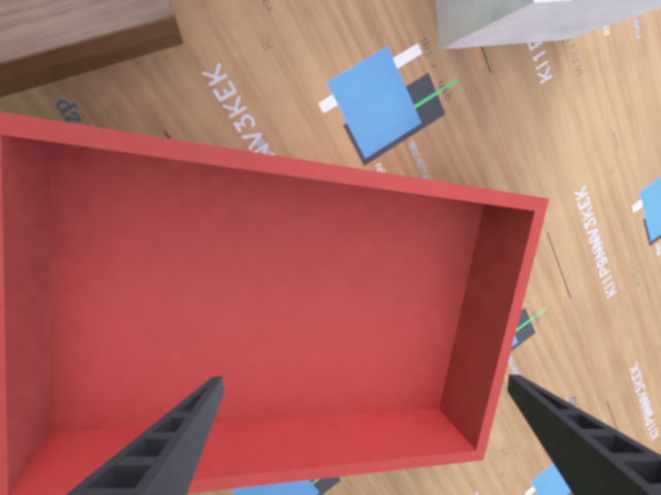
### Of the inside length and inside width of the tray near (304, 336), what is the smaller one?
4.9 inches

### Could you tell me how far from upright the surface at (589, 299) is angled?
90 deg

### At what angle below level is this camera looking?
69 deg

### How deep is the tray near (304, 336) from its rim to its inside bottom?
1.4 inches

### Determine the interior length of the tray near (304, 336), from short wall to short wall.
7.9 inches

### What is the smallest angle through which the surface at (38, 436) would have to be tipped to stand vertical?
0 deg

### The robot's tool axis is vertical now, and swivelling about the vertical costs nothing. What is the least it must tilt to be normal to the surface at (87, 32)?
2 deg

